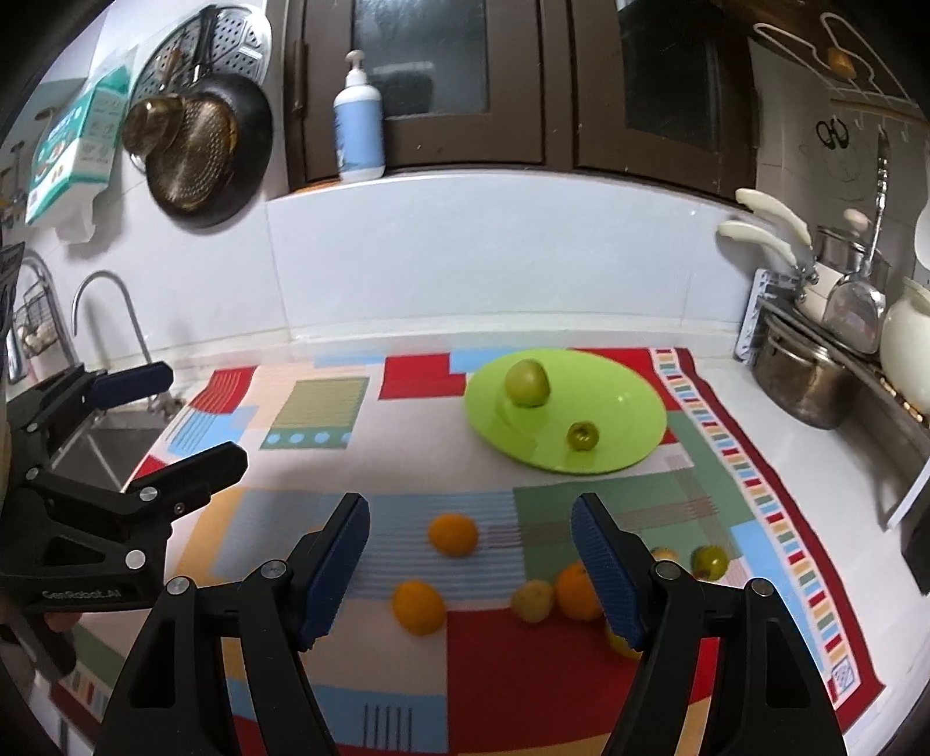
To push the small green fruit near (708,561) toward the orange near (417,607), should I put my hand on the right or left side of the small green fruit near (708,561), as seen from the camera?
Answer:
right
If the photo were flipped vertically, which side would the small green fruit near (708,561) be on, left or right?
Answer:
right
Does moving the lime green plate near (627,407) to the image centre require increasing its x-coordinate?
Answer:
no
